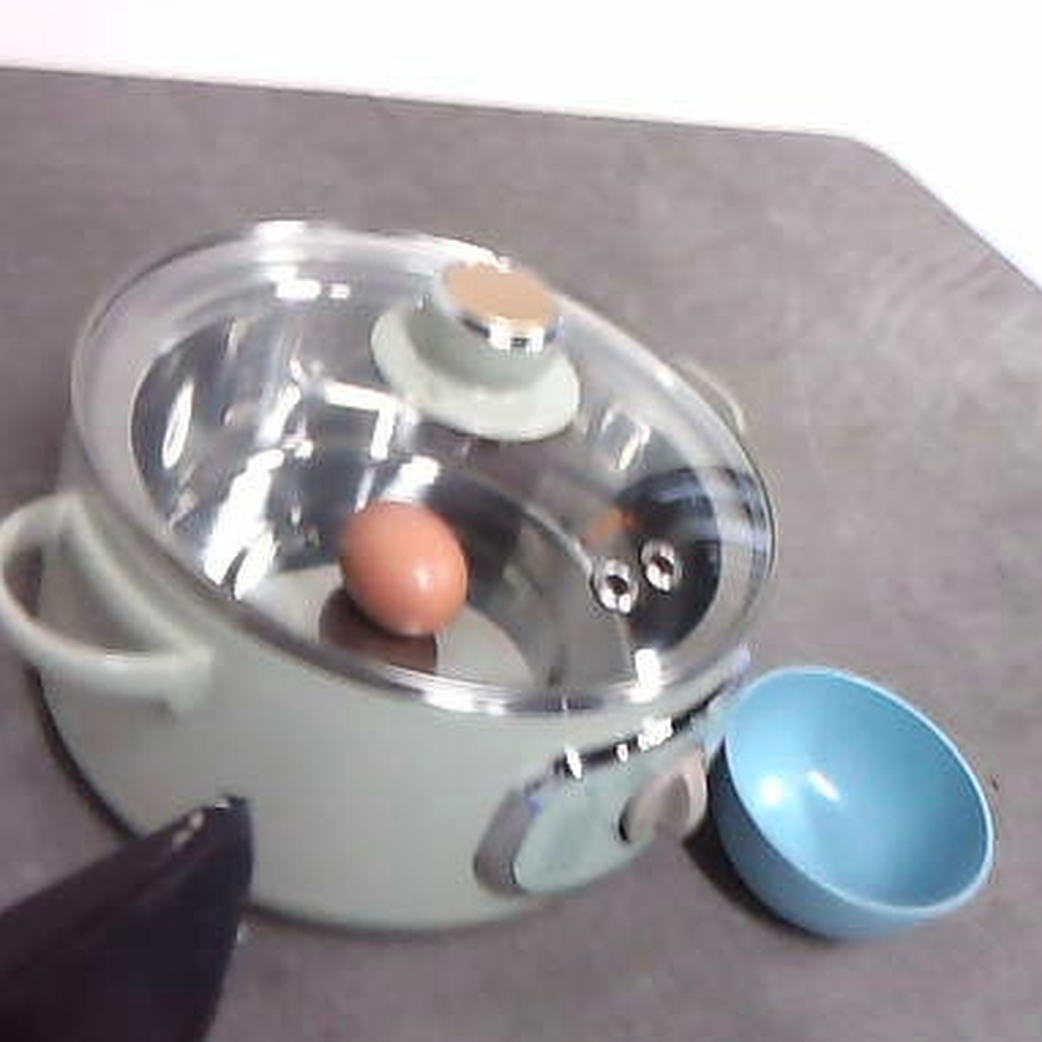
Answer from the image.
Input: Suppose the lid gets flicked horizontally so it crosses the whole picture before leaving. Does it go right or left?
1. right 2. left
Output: 1. right
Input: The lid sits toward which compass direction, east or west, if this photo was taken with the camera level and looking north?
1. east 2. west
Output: 2. west
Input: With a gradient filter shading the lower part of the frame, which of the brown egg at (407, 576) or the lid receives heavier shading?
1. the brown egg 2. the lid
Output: 1. the brown egg
